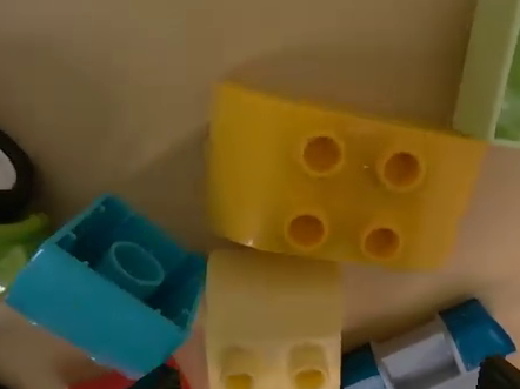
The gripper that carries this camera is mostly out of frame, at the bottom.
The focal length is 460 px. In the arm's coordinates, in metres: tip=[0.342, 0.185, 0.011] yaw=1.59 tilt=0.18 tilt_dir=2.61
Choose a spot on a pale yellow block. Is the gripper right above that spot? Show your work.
Pale yellow block: at (273, 346)
Where the gripper would land: (323, 347)
Error right in the picture ≈ -0.012 m
Error up in the picture ≈ 0.000 m
Picture right, in the arm's axes = (cos(yaw), sin(yaw)) = (cos(1.59), sin(1.59)) = (-0.019, 1.000)
Picture up, in the arm's axes = (-sin(yaw), cos(yaw)) = (-1.000, -0.019)
Move = error right × picture right + error up × picture up = -0.012 × (-0.019, 1.000) + 0.000 × (-1.000, -0.019) = (0.000, -0.012) m
New position = tip + move = (0.342, 0.185) + (0.000, -0.012) = (0.342, 0.173) m
Distance to move = √(0.000² + (-0.012)²) = 0.012 m
Lined up (within 0.02 m)? 0.012 < 0.02, so yes
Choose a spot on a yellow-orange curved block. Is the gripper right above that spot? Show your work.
Yellow-orange curved block: at (341, 179)
Where the gripper would land: (323, 347)
Error right in the picture ≈ 0.004 m
Error up in the picture ≈ 0.041 m
Picture right, in the arm's axes = (cos(yaw), sin(yaw)) = (cos(1.59), sin(1.59)) = (-0.019, 1.000)
Picture up, in the arm's axes = (-sin(yaw), cos(yaw)) = (-1.000, -0.019)
Move = error right × picture right + error up × picture up = 0.004 × (-0.019, 1.000) + 0.041 × (-1.000, -0.019) = (-0.041, 0.003) m
New position = tip + move = (0.342, 0.185) + (-0.041, 0.003) = (0.301, 0.188) m
Distance to move = √((-0.041)² + 0.003²) = 0.041 m
Lined up (within 0.02 m)? 0.041 ≥ 0.02, so no
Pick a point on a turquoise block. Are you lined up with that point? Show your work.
Turquoise block: at (118, 281)
Where the gripper would land: (323, 347)
Error right in the picture ≈ -0.043 m
Error up in the picture ≈ 0.021 m
Picture right, in the arm's axes = (cos(yaw), sin(yaw)) = (cos(1.59), sin(1.59)) = (-0.019, 1.000)
Picture up, in the arm's axes = (-sin(yaw), cos(yaw)) = (-1.000, -0.019)
Move = error right × picture right + error up × picture up = -0.043 × (-0.019, 1.000) + 0.021 × (-1.000, -0.019) = (-0.020, -0.043) m
New position = tip + move = (0.342, 0.185) + (-0.020, -0.043) = (0.322, 0.142) m
Distance to move = √((-0.020)² + (-0.043)²) = 0.047 m
Lined up (within 0.02 m)? 0.047 ≥ 0.02, so no
